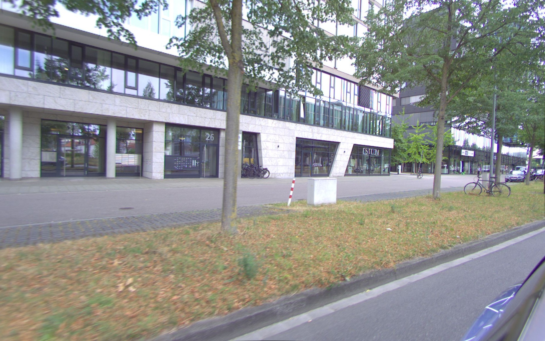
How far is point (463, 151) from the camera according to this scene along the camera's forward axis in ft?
162

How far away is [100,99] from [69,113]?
6.78 feet

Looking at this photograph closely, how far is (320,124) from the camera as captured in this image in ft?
87.2

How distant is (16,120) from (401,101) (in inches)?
2244

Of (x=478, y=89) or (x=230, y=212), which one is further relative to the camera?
(x=478, y=89)

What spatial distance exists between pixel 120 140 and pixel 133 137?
0.94 metres

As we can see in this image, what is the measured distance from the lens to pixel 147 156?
18.0 meters

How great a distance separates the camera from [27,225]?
5868 mm

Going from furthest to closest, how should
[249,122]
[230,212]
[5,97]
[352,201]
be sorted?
[249,122], [5,97], [352,201], [230,212]

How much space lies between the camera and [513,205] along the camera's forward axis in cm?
965

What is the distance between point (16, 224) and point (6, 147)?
1169 cm

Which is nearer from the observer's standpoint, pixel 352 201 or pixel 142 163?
pixel 352 201

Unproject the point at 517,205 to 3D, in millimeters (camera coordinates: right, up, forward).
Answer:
(8680, -1266, 9817)

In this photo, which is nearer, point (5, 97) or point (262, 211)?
point (262, 211)

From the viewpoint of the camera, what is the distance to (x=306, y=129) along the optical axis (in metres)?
25.2

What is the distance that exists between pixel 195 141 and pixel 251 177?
252 inches

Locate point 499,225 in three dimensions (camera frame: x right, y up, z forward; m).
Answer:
(5.25, -1.27, 6.42)

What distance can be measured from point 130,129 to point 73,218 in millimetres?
13412

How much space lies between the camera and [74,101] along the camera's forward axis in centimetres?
1435

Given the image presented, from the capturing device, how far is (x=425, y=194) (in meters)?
13.0

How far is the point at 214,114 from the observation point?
763 inches

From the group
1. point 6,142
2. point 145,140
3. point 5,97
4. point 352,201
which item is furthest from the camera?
point 145,140

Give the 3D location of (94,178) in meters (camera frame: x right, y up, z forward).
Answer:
(-9.58, -0.60, 15.47)
